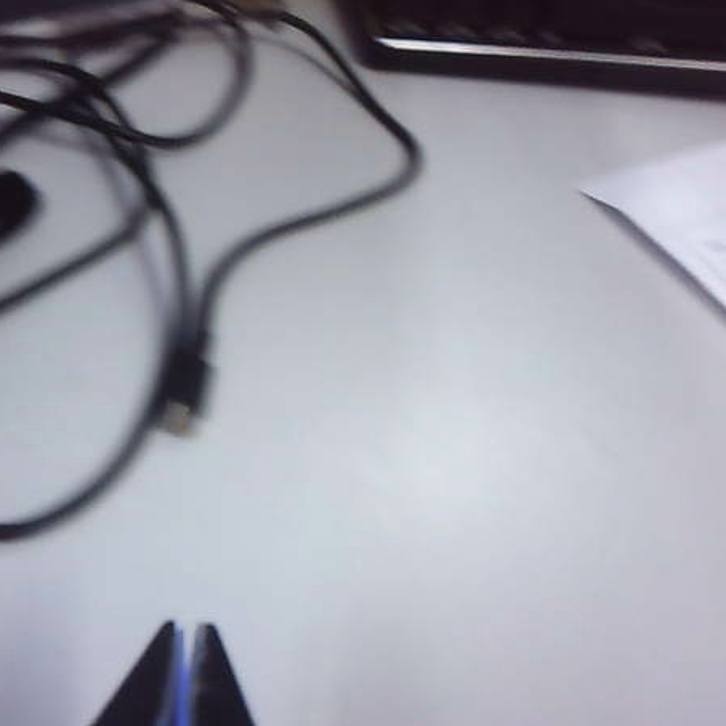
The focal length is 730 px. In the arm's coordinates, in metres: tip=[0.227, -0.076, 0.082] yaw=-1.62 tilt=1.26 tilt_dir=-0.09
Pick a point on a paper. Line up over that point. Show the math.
Paper: pixel (696, 221)
Where the gripper would land: below the picture
Offset right in the picture ≈ 0.190 m
Offset up in the picture ≈ 0.198 m
Picture right, in the arm's axes = (cos(yaw), sin(yaw)) = (cos(-1.62), sin(-1.62)) = (-0.049, -0.999)
Picture up, in the arm's axes = (-sin(yaw), cos(yaw)) = (0.999, -0.049)
Move = offset right * picture right + offset up * picture up = 0.190 * (-0.049, -0.999) + 0.198 * (0.999, -0.049) = (0.188, -0.200) m
New position = tip + move = (0.227, -0.076) + (0.188, -0.200) = (0.415, -0.276) m
Distance to move = sqrt(0.188^2 + (-0.200)^2) = 0.274 m
Lined up to begin with (within 0.02 m)? 0.274 >= 0.02, so no
